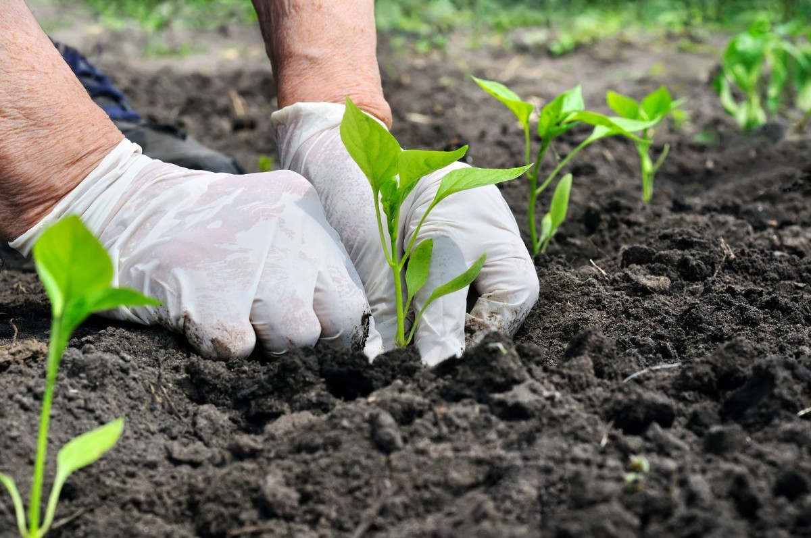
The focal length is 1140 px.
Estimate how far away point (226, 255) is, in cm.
52.4
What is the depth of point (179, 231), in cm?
53.6
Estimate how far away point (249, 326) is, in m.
0.510
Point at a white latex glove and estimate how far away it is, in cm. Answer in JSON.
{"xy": [222, 256], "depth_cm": 52.4}
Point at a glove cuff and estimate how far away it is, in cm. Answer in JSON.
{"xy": [92, 194], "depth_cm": 56.1}
